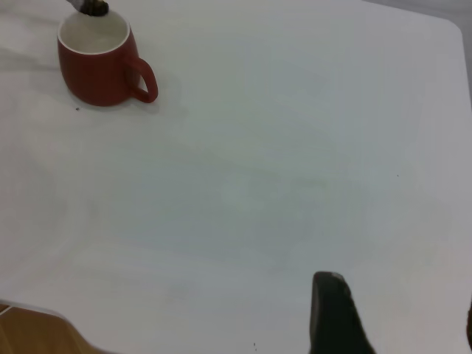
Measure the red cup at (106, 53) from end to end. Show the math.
Physical size ≈ 10.6 cm
Opposite edges: (104, 16), (110, 105)
Apparent size = √((110 - 104)² + (105 - 16)²) = 89 px
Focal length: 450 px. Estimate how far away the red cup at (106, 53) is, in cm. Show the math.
Distance from the camera = focal length · physical size / apparent size = 450 · 10.6 / 89 = 53.6 cm
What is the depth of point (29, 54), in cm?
61.7
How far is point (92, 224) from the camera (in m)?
0.500
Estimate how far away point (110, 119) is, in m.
0.574
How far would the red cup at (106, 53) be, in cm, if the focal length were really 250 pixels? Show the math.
Distance from the camera = focal length · physical size / apparent size = 250 · 10.6 / 89 = 29.8 cm
